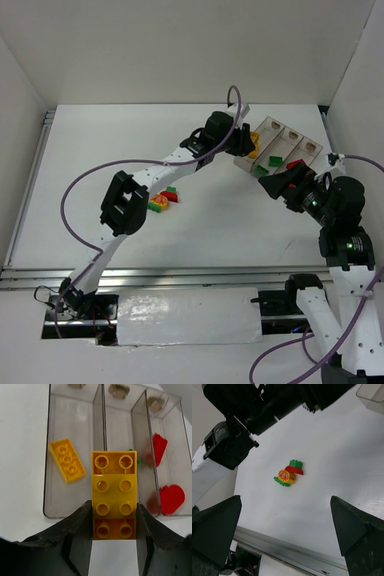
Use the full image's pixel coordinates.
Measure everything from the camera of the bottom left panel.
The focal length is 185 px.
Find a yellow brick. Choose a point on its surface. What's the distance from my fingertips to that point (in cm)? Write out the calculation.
Where the fingertips would meet: at (114, 507), depth ≈ 14.9 cm
Yellow brick: at (67, 460), depth ≈ 27.2 cm
Ahead = object depth − fingertip depth = 27.2 − 14.9 = 12.3 cm
Right of the fingertips ≈ -7.6 cm
Down from the fingertips ≈ -5.6 cm
Distance = √(ahead² + right² + down²) = √(12.3² + (-7.6)² + (-5.6)²) = 15.5 cm
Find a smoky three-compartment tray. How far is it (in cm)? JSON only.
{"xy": [70, 415], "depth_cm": 31.7}
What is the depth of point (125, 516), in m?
0.136
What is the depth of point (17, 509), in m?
0.249
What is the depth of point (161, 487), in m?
0.354
